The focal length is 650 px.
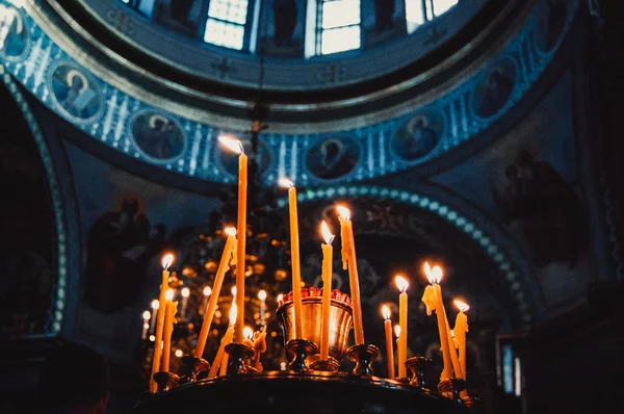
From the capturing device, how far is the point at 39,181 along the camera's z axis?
9.06 meters

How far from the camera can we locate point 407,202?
958 centimetres

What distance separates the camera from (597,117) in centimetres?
741

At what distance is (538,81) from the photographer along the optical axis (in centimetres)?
833

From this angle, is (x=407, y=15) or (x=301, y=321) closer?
(x=301, y=321)

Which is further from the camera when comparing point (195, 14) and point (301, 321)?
point (195, 14)

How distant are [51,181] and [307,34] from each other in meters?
5.29

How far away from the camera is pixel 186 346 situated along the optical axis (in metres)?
7.22

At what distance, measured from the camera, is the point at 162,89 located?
34.4 ft

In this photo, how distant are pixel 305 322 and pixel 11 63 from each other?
26.0 feet

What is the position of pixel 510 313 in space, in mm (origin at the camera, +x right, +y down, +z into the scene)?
(2619, 1409, 8570)

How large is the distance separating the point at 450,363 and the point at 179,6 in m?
10.5

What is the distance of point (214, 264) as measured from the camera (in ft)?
21.0

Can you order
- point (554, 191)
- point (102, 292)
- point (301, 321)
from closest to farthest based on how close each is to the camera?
point (301, 321), point (554, 191), point (102, 292)

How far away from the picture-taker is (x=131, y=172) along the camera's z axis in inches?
392

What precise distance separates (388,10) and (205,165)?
14.1 ft

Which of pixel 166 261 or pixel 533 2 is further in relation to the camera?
pixel 533 2

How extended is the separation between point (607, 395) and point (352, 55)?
6863 mm

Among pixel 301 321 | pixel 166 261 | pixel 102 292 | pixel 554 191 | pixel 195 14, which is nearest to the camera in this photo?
pixel 301 321

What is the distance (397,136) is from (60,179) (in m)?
5.09

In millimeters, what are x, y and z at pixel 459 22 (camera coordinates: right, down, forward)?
(2254, -2827, 9930)

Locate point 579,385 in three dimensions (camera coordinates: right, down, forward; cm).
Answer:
(297, 198, 718)

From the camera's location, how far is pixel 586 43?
7.47 metres
